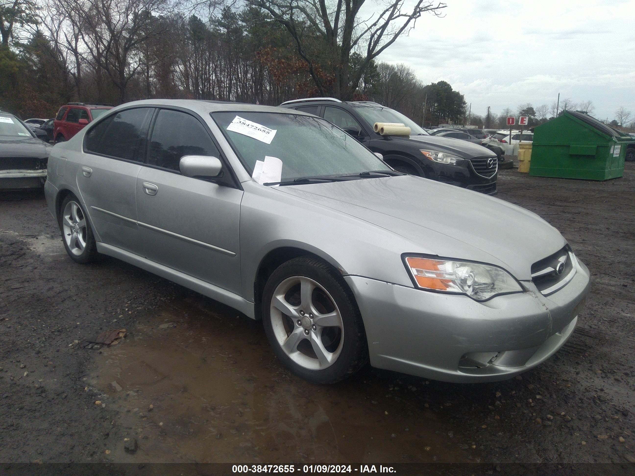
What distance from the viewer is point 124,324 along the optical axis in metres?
3.40

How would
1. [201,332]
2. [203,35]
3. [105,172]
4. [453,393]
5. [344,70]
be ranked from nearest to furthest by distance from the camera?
[453,393], [201,332], [105,172], [344,70], [203,35]

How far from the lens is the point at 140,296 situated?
3.91 m

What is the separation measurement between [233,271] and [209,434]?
3.39ft

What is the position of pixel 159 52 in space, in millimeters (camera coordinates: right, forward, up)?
(-9371, 27891, 11011)

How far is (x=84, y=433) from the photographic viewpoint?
223 centimetres

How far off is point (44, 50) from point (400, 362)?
40.7m

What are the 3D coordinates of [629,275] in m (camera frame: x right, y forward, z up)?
(3.09, 4.66, -0.37)

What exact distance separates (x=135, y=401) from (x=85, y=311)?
1389mm

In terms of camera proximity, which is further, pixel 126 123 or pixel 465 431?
pixel 126 123

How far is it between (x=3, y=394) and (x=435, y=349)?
2274mm

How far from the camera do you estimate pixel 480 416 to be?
246 centimetres

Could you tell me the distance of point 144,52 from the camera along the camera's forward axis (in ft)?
89.1

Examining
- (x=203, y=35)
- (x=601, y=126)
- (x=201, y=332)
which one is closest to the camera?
(x=201, y=332)

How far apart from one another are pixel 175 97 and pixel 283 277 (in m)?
27.5

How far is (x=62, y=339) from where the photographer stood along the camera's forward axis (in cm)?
314

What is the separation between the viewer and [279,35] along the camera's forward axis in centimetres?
1823

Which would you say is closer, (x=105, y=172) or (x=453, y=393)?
(x=453, y=393)

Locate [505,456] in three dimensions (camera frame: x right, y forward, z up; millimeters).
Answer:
(858, 2154, -1002)

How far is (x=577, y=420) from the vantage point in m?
2.42

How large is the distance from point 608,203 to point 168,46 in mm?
24955

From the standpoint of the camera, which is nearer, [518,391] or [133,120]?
[518,391]

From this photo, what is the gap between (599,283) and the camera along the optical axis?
4398 millimetres
